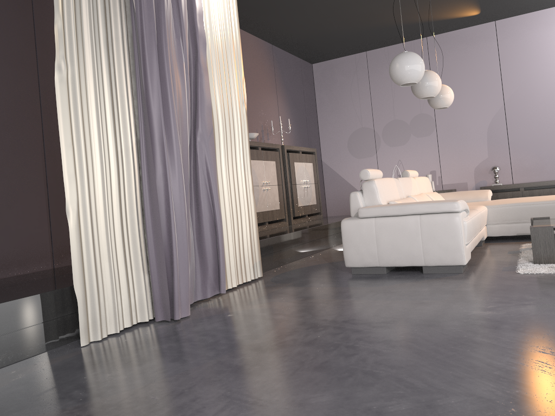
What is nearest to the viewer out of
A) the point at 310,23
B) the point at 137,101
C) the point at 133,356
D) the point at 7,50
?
the point at 133,356

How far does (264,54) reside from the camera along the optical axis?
7.02 meters

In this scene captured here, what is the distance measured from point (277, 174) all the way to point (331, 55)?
3.02 m

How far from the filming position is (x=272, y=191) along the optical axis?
236 inches

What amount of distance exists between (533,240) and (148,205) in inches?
107

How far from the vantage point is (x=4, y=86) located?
3.47 meters

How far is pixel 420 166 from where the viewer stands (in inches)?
304

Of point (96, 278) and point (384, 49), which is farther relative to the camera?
point (384, 49)

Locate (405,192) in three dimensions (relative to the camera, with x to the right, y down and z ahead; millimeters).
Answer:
(1278, 77, 4785)

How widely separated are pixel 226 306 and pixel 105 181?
1.12 meters

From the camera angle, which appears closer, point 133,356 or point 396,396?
point 396,396

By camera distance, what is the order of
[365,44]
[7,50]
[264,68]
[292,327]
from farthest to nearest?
1. [365,44]
2. [264,68]
3. [7,50]
4. [292,327]

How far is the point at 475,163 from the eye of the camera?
7337mm

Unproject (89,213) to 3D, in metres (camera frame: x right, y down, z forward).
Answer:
(-1.01, 0.16, 2.58)

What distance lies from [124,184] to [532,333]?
2.25 metres

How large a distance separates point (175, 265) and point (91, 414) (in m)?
1.28

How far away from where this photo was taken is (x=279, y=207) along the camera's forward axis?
610 centimetres

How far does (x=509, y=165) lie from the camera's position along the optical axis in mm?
7112

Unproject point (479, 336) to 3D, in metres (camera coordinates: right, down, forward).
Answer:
(0.87, 0.65, 2.05)

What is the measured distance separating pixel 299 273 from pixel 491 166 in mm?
4411

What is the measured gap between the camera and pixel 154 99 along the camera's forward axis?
116 inches

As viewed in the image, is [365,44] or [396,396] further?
[365,44]

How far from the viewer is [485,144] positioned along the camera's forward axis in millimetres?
7263
